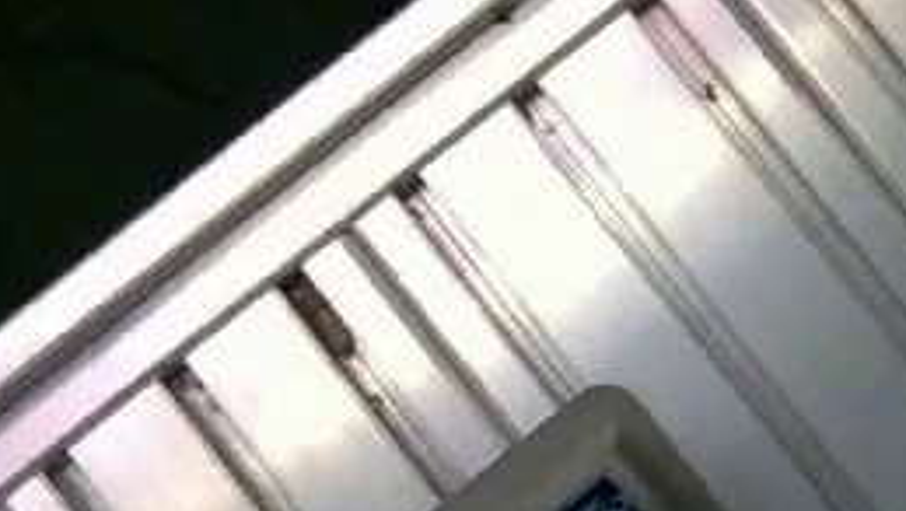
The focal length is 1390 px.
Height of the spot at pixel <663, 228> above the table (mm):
0
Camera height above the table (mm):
368
